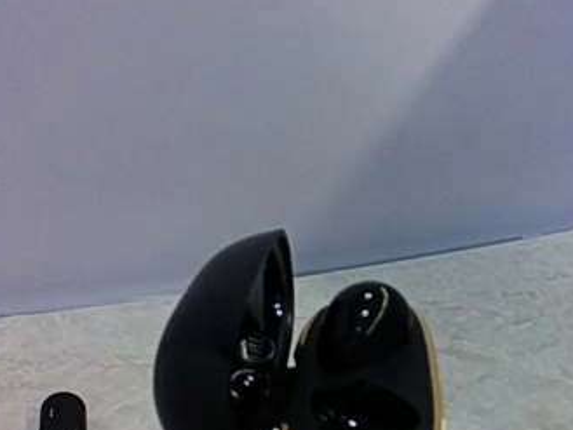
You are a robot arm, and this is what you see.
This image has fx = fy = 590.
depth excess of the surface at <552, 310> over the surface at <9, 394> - 16.3 cm
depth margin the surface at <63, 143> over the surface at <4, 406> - 12.3 cm
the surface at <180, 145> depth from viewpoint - 64.0 cm
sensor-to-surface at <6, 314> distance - 63.8 cm
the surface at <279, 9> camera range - 62.2 cm
